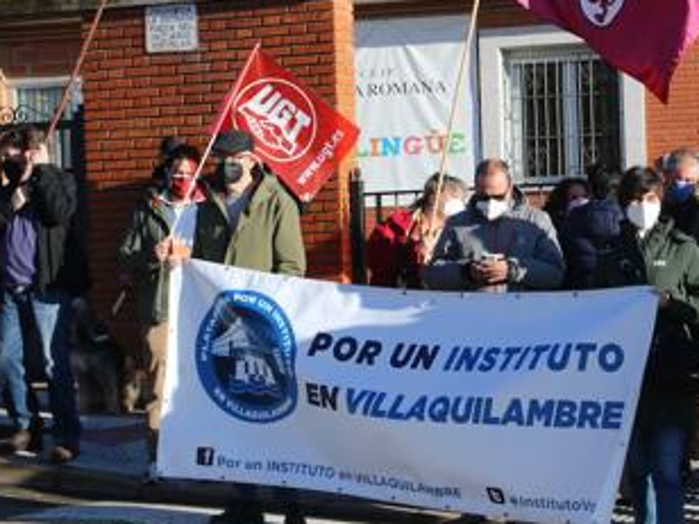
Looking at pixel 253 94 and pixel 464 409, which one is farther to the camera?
pixel 253 94

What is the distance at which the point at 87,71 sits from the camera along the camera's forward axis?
38.9 feet

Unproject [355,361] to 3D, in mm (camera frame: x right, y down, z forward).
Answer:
(28, 470, 7996)

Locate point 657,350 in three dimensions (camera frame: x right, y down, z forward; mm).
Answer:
(1334, 385, 7289)

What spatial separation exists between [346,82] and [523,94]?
9.19m

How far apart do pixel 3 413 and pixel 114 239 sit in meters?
1.44

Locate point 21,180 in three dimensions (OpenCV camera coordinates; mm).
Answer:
(-1935, -485, 10132)

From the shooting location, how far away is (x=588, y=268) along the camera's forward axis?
942cm

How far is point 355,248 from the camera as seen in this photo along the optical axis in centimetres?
1123

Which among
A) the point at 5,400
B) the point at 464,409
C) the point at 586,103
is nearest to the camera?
the point at 464,409

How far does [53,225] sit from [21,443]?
1347 mm

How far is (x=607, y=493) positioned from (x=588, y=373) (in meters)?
0.53

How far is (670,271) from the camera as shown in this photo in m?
7.32

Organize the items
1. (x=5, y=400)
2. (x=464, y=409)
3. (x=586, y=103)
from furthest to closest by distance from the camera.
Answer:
(x=586, y=103)
(x=5, y=400)
(x=464, y=409)

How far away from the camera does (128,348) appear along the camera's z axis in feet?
39.3

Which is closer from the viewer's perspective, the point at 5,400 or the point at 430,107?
the point at 5,400

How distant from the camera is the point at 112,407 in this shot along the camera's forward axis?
11667 millimetres

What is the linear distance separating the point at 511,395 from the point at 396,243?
9.86 ft

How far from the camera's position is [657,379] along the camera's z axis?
7.33 metres

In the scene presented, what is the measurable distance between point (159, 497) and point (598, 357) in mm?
3123

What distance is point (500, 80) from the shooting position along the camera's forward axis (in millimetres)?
20043

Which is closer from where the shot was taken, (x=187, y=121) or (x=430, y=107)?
(x=187, y=121)

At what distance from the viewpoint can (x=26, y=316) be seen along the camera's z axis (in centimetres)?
1018
